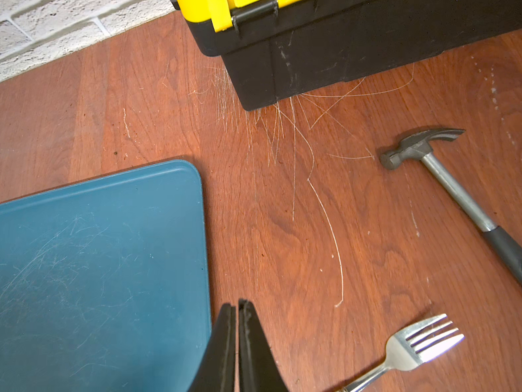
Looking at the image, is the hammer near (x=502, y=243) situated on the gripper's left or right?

Right

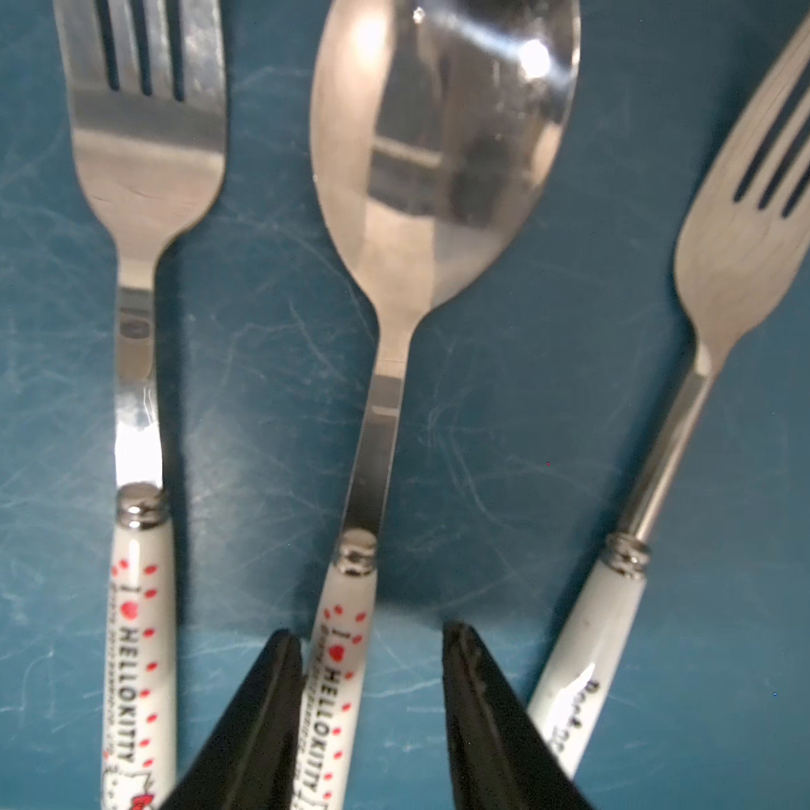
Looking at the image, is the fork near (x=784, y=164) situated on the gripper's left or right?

Right

